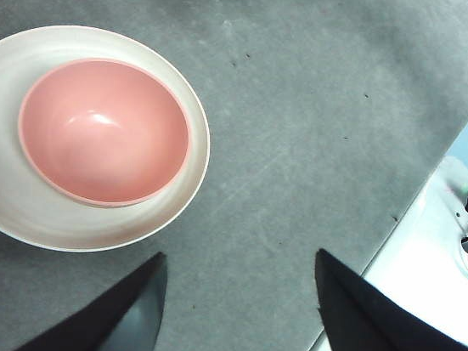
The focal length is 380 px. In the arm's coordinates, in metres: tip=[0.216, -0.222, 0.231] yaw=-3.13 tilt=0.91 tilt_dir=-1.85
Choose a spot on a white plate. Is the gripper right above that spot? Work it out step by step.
White plate: at (7, 192)
Spot straight below the gripper: (152, 332)
Error right in the picture ≈ -0.113 m
Error up in the picture ≈ 0.081 m
Picture right, in the arm's axes = (cos(yaw), sin(yaw)) = (cos(-3.13), sin(-3.13)) = (-1.000, -0.012)
Picture up, in the arm's axes = (-sin(yaw), cos(yaw)) = (0.012, -1.000)
Move = error right * picture right + error up * picture up = -0.113 * (-1.000, -0.012) + 0.081 * (0.012, -1.000) = (0.114, -0.080) m
Target = tip + move = (0.216, -0.222) + (0.114, -0.080) = (0.330, -0.302) m
Distance to move = sqrt(0.114^2 + (-0.080)^2) = 0.139 m
Lined up (within 0.02 m)? 0.139 >= 0.02, so no
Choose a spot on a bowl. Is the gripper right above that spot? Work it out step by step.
Bowl: at (103, 127)
Spot straight below the gripper: (152, 332)
Error right in the picture ≈ -0.063 m
Error up in the picture ≈ 0.161 m
Picture right, in the arm's axes = (cos(yaw), sin(yaw)) = (cos(-3.13), sin(-3.13)) = (-1.000, -0.012)
Picture up, in the arm's axes = (-sin(yaw), cos(yaw)) = (0.012, -1.000)
Move = error right * picture right + error up * picture up = -0.063 * (-1.000, -0.012) + 0.161 * (0.012, -1.000) = (0.065, -0.160) m
Target = tip + move = (0.216, -0.222) + (0.065, -0.160) = (0.281, -0.382) m
Distance to move = sqrt(0.065^2 + (-0.160)^2) = 0.173 m
Lined up (within 0.02 m)? 0.173 >= 0.02, so no
